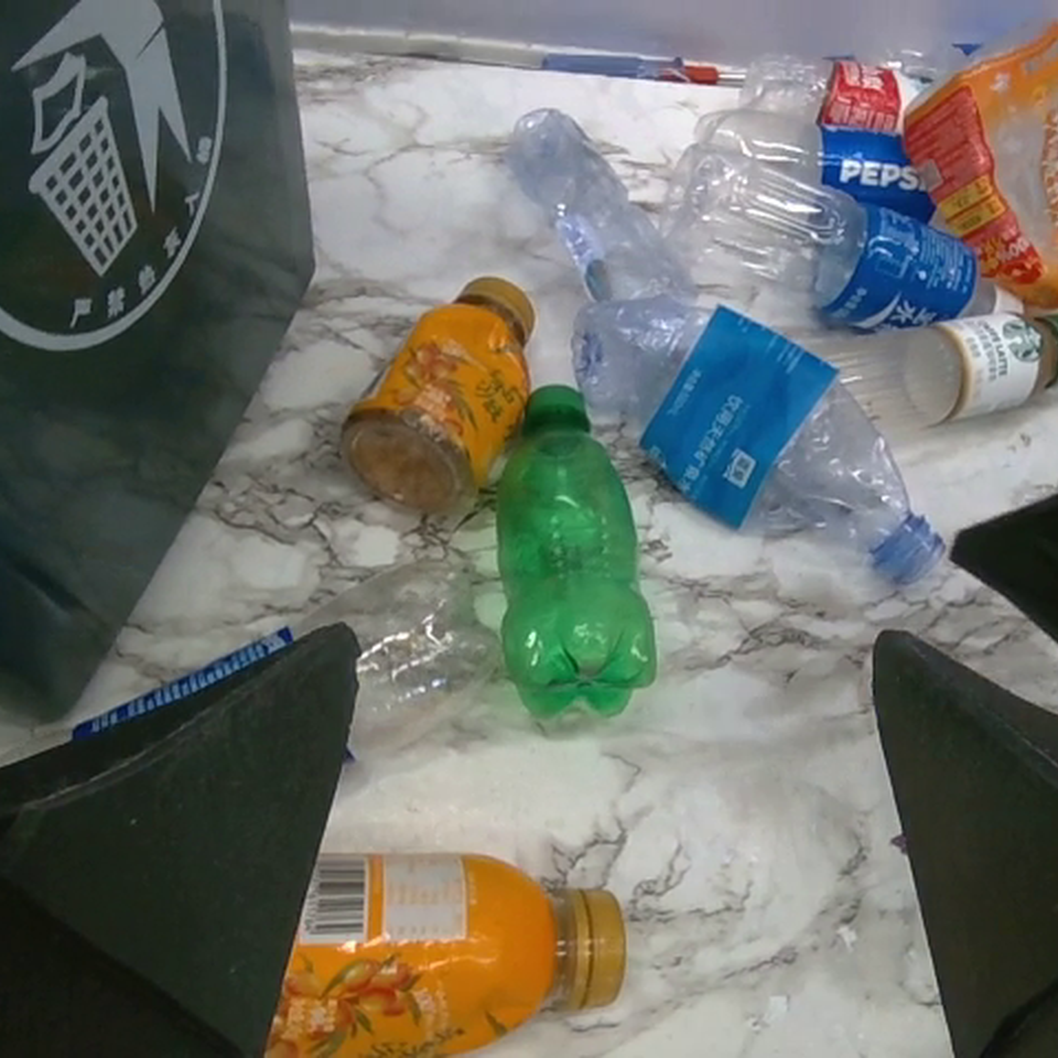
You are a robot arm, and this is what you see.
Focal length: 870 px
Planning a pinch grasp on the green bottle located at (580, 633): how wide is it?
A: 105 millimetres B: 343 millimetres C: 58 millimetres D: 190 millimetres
C
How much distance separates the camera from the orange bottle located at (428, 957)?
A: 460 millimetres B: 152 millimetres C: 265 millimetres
C
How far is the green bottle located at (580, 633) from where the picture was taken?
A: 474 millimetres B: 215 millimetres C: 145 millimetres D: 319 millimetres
D
